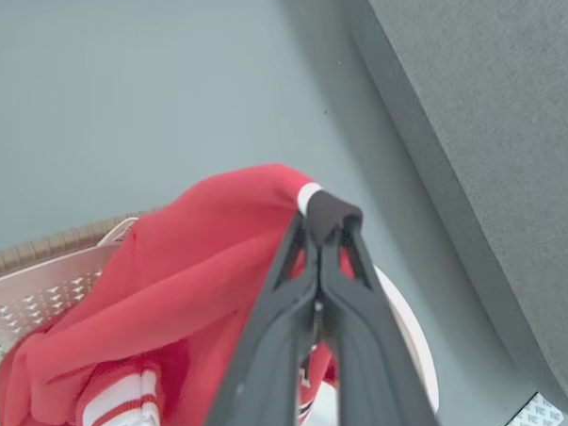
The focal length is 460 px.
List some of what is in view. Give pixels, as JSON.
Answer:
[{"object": "red jersey", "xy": [164, 302]}]

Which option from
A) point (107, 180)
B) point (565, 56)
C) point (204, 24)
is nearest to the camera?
point (565, 56)

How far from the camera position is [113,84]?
43.1cm

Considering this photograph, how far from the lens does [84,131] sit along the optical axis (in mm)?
405

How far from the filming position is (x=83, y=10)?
444 mm

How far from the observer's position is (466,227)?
42.9 centimetres

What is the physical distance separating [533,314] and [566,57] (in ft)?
0.704

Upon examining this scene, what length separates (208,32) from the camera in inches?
19.53

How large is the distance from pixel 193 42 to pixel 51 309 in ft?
1.041

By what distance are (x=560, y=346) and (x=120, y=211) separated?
0.390 m

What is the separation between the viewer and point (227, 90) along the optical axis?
479 millimetres

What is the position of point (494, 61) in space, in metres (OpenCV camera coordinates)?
(0.171, -0.123, 0.358)

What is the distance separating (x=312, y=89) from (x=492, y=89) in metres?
0.215

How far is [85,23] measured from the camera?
440 mm

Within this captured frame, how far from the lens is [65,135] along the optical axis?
39.7 centimetres

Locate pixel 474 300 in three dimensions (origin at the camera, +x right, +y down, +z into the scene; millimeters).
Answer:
(215, 99, 503)

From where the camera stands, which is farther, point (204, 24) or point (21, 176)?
point (204, 24)
